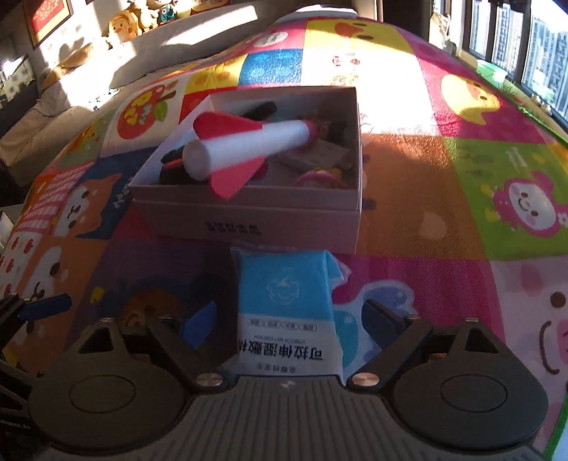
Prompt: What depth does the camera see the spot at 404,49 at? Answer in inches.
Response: Close to 13.7 inches.

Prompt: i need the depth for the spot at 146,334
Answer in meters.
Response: The camera is 0.077 meters from the spot at 146,334.

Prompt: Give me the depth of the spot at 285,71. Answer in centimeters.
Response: Somewhere near 35.2 centimeters.

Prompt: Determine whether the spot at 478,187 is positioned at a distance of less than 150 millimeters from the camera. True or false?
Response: False

